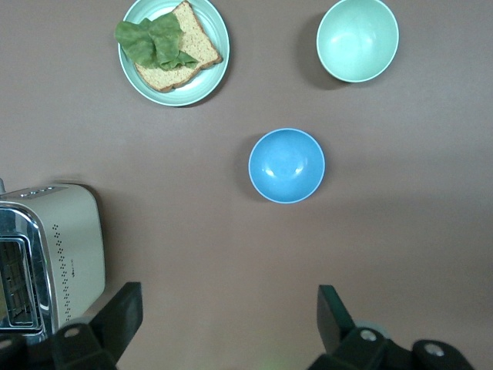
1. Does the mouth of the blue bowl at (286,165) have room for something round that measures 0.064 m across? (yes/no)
Yes.
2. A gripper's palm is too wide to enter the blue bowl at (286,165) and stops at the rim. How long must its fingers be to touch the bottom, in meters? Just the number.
0.046
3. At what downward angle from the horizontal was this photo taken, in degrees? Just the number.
80
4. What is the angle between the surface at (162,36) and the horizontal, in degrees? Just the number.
19
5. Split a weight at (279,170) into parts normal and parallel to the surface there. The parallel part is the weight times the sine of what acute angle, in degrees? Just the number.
4
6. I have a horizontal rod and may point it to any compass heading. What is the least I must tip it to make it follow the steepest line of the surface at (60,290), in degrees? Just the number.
86
